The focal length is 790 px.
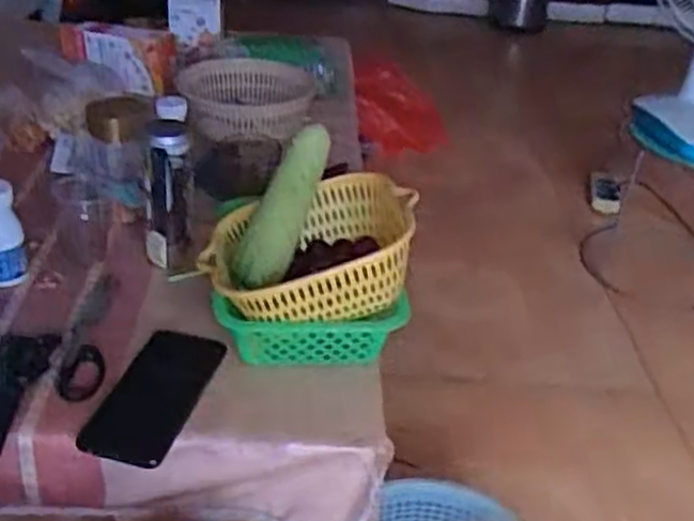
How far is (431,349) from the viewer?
1.583 meters

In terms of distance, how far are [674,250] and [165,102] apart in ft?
3.917

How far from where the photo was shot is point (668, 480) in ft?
3.974

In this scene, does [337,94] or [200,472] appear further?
[337,94]

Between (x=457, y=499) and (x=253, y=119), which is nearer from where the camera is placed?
(x=457, y=499)

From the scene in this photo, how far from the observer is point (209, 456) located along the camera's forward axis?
0.665 m

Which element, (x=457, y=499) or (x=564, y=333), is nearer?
(x=457, y=499)

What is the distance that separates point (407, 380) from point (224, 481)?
0.789 metres

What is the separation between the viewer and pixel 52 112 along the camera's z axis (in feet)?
3.667

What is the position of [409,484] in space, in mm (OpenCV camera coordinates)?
(71, 259, 922)

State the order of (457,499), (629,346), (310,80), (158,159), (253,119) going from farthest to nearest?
(629,346), (310,80), (253,119), (457,499), (158,159)

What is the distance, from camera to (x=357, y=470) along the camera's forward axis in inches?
26.85

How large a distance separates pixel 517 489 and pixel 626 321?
49.8cm

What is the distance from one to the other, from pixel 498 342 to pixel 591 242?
389mm

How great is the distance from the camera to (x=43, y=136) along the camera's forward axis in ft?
3.590

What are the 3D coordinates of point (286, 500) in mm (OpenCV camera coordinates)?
(-55, 212, 697)

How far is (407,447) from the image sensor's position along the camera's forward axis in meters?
1.278

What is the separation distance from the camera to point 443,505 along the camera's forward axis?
3.034 ft

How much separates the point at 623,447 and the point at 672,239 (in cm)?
68.2

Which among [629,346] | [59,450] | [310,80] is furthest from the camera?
[629,346]

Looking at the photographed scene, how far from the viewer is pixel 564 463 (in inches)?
48.90

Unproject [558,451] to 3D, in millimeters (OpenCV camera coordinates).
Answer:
(328, 299, 1254)

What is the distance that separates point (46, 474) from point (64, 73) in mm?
684
